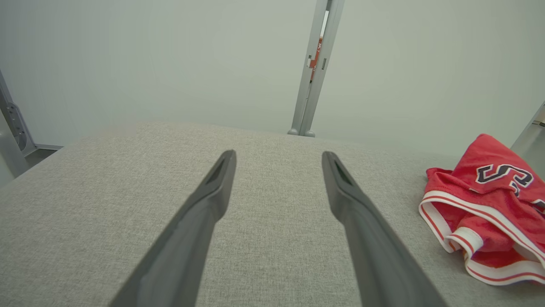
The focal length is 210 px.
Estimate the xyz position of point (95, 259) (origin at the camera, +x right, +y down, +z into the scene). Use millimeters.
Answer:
(-159, 100, 177)

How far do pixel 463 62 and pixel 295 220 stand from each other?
0.853m

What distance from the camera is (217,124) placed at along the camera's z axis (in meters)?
0.762

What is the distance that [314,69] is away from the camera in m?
0.683

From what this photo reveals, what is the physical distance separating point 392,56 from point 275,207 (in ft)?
2.220

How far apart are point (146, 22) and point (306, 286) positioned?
0.751m

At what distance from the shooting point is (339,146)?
43.6cm

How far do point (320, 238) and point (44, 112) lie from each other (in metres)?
1.026

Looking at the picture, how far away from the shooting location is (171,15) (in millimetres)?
581

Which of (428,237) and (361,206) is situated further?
(428,237)

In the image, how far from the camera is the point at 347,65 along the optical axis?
0.678 meters

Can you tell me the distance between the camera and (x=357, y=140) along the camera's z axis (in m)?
0.826

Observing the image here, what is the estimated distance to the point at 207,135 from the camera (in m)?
0.392

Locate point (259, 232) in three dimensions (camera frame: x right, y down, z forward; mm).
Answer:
(-14, 91, 223)

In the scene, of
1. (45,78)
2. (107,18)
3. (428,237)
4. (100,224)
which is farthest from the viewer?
(45,78)

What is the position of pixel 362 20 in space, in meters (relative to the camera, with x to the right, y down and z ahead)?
(0.267, -0.383, 0.612)

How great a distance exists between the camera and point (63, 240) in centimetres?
18.6

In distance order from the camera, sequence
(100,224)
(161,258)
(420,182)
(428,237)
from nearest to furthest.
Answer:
(161,258) < (100,224) < (428,237) < (420,182)

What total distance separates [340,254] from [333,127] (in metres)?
0.629

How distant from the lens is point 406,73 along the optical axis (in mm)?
699

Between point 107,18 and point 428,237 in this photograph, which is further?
point 107,18

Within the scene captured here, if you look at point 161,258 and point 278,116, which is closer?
point 161,258

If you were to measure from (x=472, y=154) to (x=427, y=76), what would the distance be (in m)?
0.564
